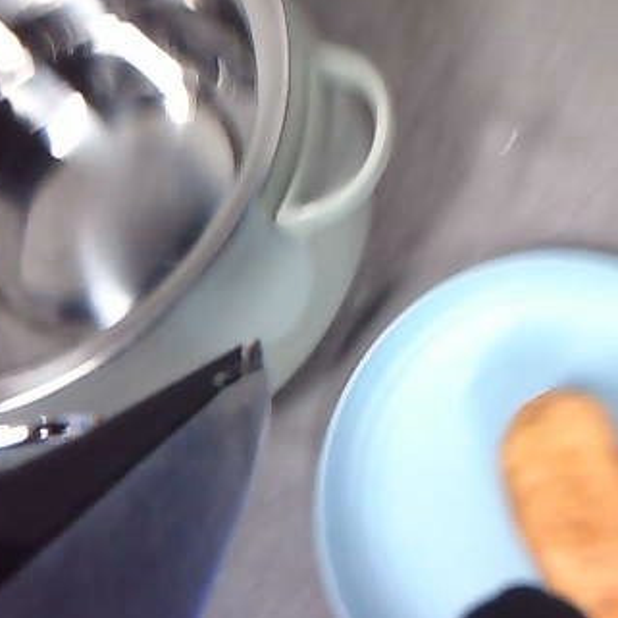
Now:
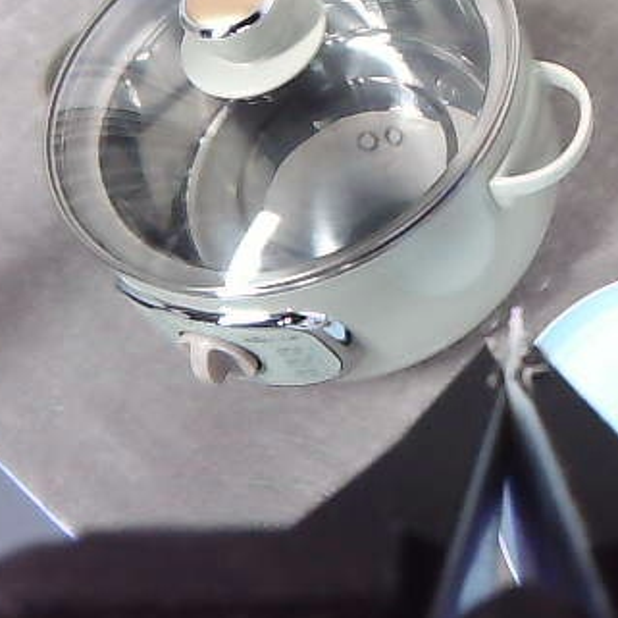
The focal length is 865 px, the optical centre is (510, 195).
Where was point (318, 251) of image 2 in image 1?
[91, 299]
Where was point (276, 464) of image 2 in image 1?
hidden
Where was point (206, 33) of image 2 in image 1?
out of view
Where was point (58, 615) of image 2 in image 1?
on the gripper
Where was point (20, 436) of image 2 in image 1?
out of view
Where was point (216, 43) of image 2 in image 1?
out of view
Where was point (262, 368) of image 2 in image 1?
hidden
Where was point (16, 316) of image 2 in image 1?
out of view
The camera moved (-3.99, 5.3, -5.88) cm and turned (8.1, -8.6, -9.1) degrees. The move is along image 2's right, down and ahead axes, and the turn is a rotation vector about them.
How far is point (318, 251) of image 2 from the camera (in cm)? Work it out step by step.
Same point in image 1: (91, 299)
Lens distortion: small
With the camera's turn undone = (91, 299) rotated by (-8.1, 8.6, 9.1) degrees = (214, 360)
Shift in y = 360 - 251 = 109 px
Pixels from centre = 360 - 195 = 165 px
Depth = (focal length * move down - pixels from centre * move ahead) / shift = (865 * 5.3 - 165 * (-5.88)) / 109 = (4584.5 - (-970.2)) / 109 = 5554.7 / 109 = 51.0 cm
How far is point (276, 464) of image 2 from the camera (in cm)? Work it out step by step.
Same point in image 1: hidden, so can't triangulate
Estimated depth ~ 47.5 cm
